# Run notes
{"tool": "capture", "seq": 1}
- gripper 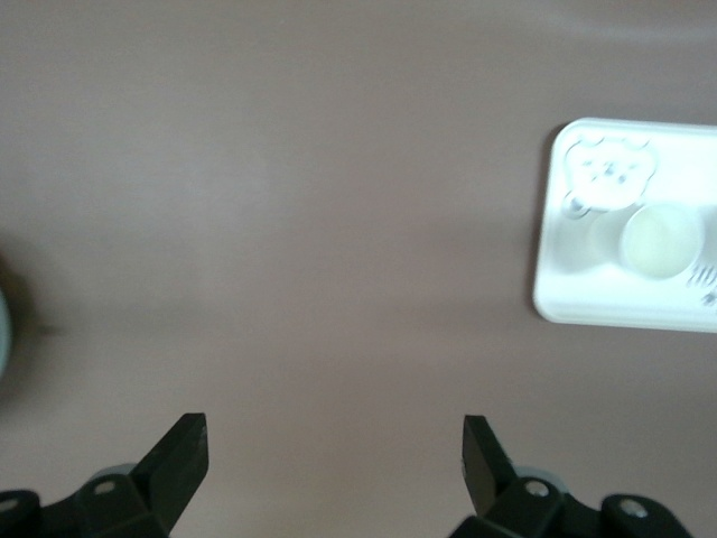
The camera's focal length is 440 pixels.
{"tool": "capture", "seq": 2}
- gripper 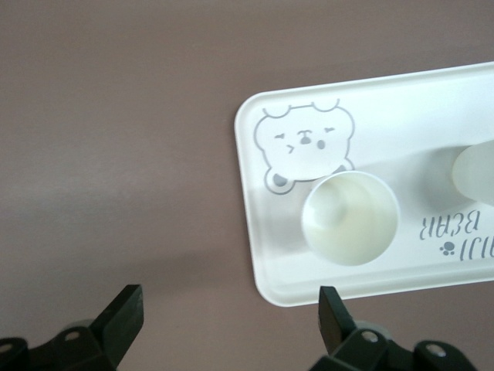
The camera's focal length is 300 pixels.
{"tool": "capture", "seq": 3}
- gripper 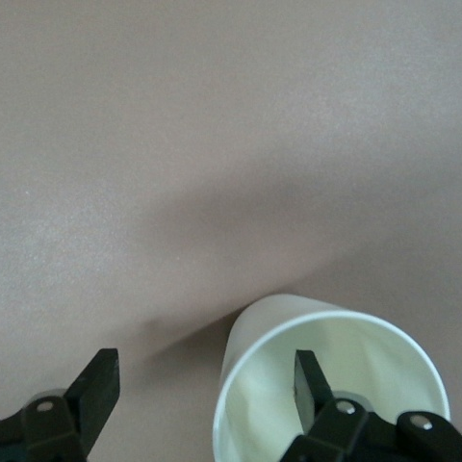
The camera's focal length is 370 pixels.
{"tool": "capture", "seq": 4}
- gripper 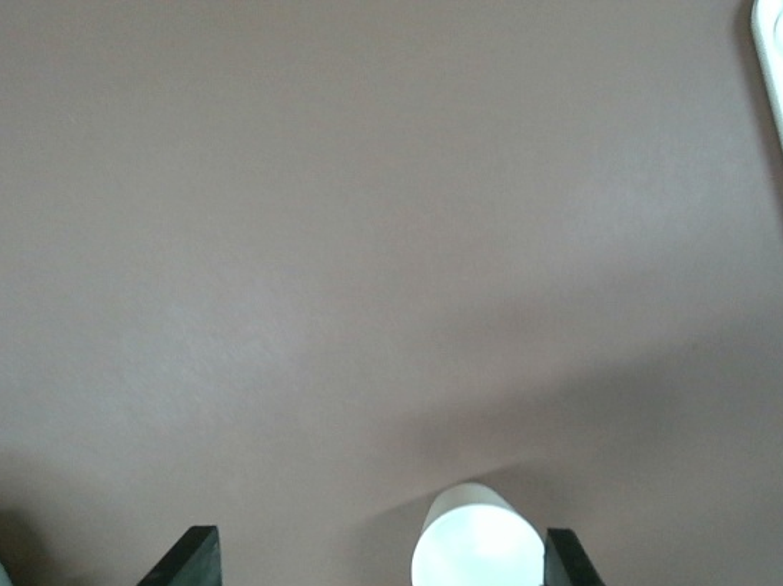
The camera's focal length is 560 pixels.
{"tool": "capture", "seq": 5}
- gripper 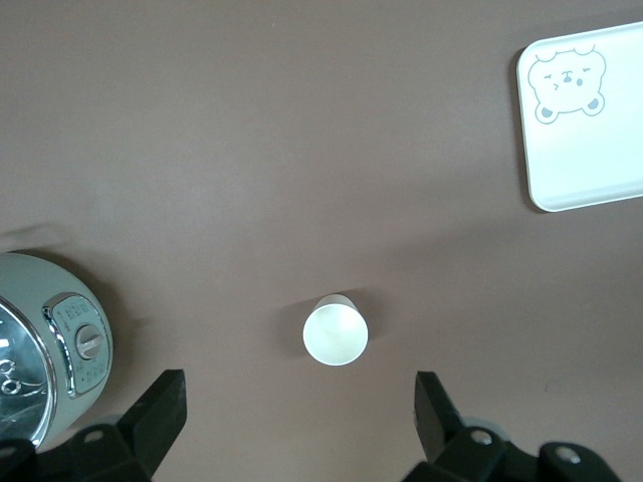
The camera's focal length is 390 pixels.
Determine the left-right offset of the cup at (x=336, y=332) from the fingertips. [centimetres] 2.3 cm to the right
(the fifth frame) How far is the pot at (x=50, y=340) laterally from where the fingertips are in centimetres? 28.4 cm to the left
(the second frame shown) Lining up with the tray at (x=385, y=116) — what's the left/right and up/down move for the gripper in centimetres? 15.0 cm to the right / 12.4 cm up
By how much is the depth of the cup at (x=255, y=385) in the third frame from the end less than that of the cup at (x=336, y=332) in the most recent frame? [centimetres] 26.9 cm
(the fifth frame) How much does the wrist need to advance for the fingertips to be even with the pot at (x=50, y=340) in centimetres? approx. 24.5 cm
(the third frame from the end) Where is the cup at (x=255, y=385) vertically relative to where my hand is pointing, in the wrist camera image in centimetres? 2.1 cm down
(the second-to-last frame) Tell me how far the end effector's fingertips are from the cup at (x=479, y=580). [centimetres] approx. 17.1 cm
